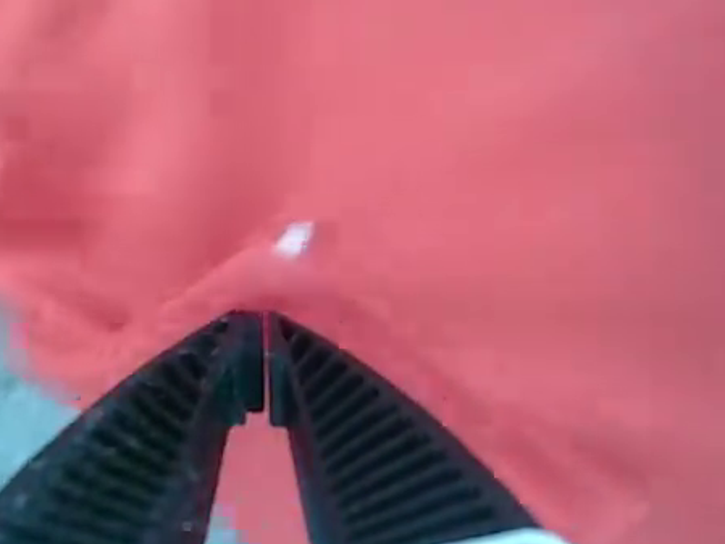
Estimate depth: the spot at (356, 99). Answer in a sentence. By my estimate, the spot at (356, 99) is 13.7 centimetres from the camera.
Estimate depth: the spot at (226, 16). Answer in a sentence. By my estimate, the spot at (226, 16) is 13.1 centimetres from the camera.
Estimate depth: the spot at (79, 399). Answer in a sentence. By my estimate, the spot at (79, 399) is 15.8 centimetres from the camera.
